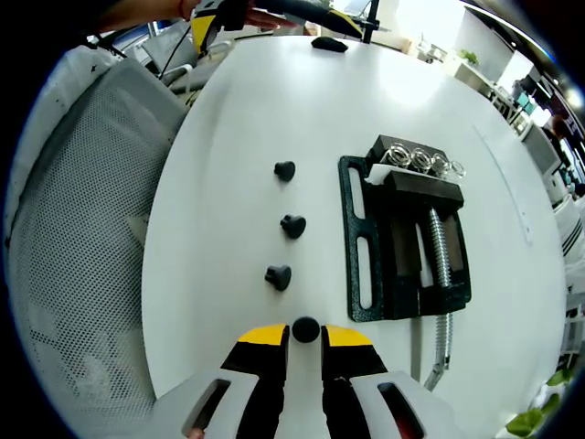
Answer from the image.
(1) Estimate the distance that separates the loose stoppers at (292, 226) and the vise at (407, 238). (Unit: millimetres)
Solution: 87
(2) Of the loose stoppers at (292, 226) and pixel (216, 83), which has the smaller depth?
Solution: loose stoppers at (292, 226)
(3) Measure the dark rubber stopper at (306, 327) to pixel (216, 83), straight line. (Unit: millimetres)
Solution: 389
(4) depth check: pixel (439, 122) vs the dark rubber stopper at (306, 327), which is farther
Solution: pixel (439, 122)
